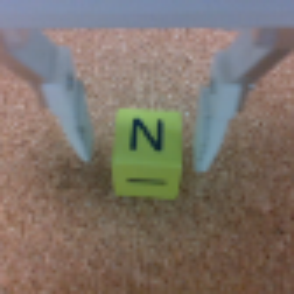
Query: Tell me how far into the scene the yellow block sits, measured from the camera.
A: 18 centimetres B: 12 centimetres C: 8 centimetres
Result: A
Query: the yellow block how wide
A: 2 centimetres B: 3 centimetres
Result: B
